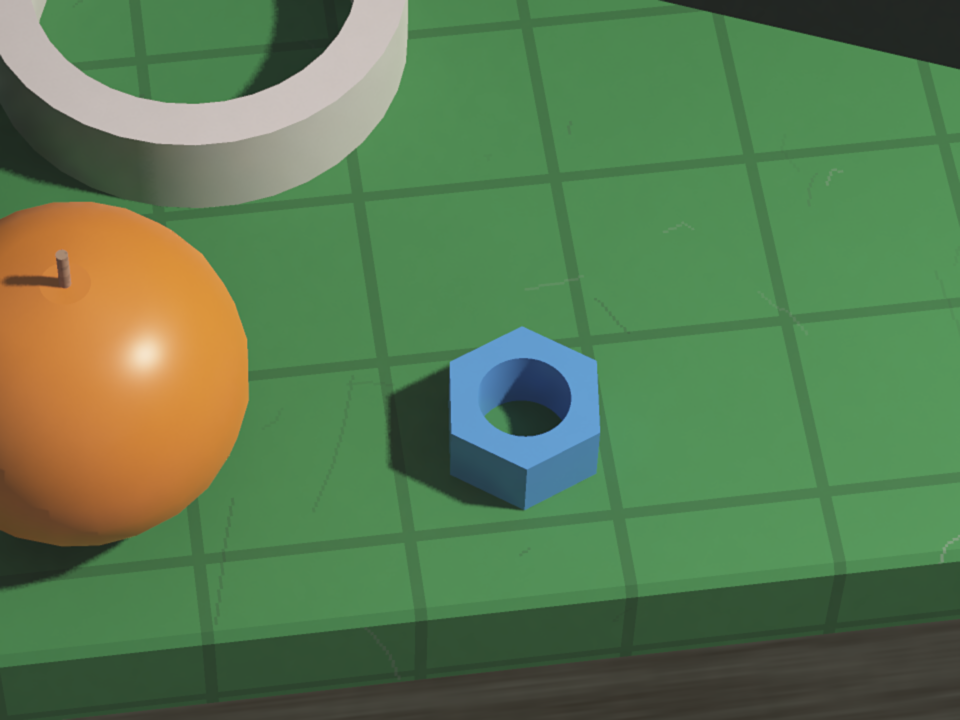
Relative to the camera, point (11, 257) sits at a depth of 30.6 inches.
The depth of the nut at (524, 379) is 32.8 inches.
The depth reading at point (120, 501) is 30.6 inches.
